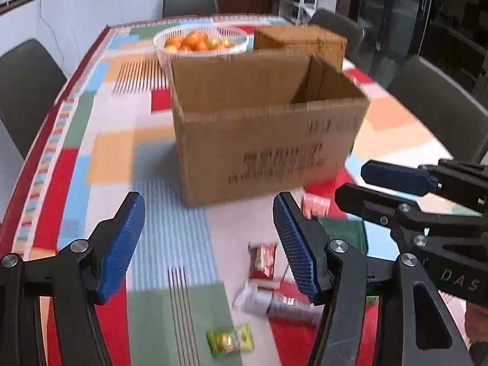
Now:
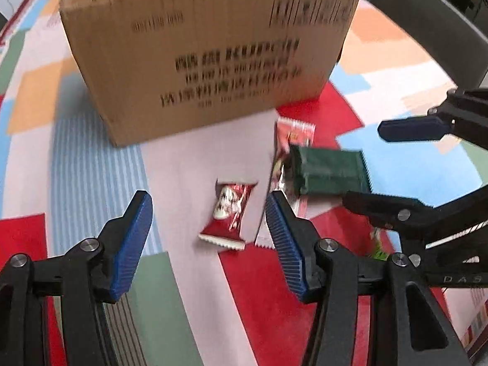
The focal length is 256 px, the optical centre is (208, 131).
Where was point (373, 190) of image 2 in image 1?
[370, 247]
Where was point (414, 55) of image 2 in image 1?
[420, 137]
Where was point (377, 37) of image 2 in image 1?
[389, 123]
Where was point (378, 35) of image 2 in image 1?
[390, 122]
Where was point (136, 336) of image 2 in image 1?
[194, 339]
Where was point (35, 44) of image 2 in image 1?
[105, 109]
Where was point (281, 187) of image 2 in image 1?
hidden
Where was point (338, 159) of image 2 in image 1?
[344, 225]
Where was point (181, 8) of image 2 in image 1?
[254, 127]
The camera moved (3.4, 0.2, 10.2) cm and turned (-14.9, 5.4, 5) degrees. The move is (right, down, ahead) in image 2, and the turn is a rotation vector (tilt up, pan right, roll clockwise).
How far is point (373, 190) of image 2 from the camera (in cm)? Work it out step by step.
Same point in image 1: (370, 247)
Lens distortion: too large to triangulate
Estimated depth ≈ 20.7 cm
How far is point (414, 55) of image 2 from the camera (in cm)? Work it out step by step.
Same point in image 1: (420, 137)
Lens distortion: too large to triangulate
Estimated depth ≈ 35.4 cm
